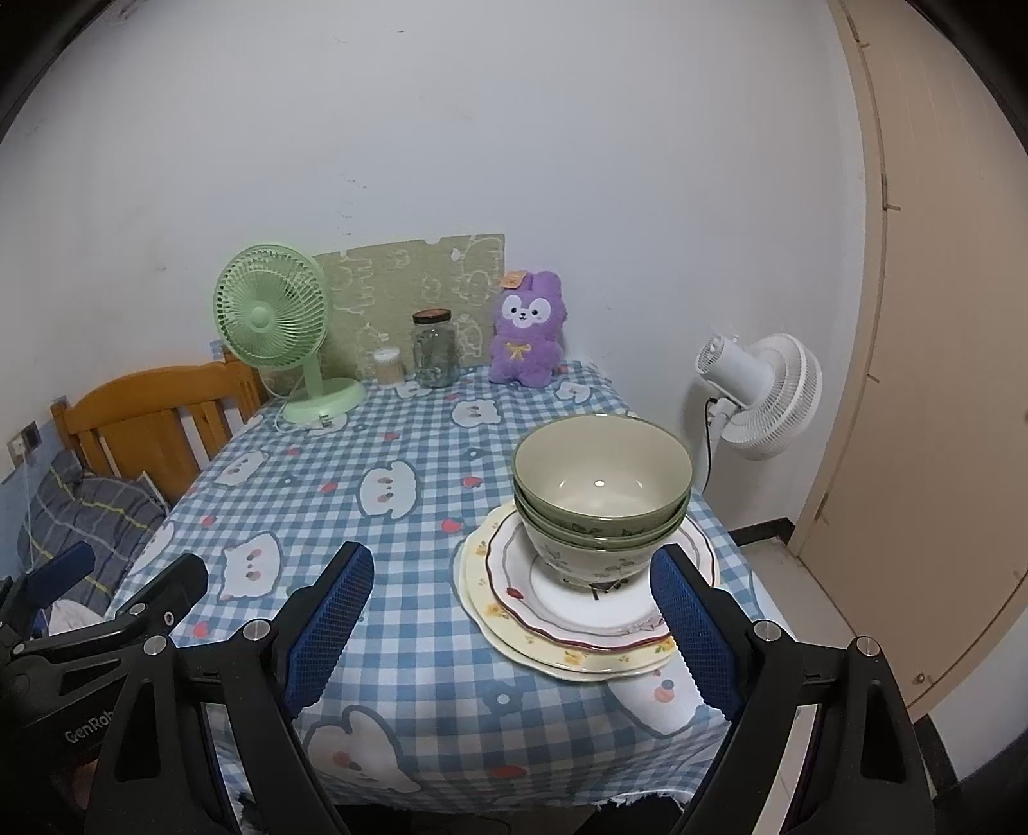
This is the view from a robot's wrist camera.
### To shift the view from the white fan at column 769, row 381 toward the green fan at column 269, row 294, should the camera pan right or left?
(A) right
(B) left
B

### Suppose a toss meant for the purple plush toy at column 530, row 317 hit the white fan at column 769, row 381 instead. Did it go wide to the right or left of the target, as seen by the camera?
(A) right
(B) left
A

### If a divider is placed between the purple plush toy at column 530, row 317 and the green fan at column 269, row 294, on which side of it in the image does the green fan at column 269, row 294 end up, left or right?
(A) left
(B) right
A

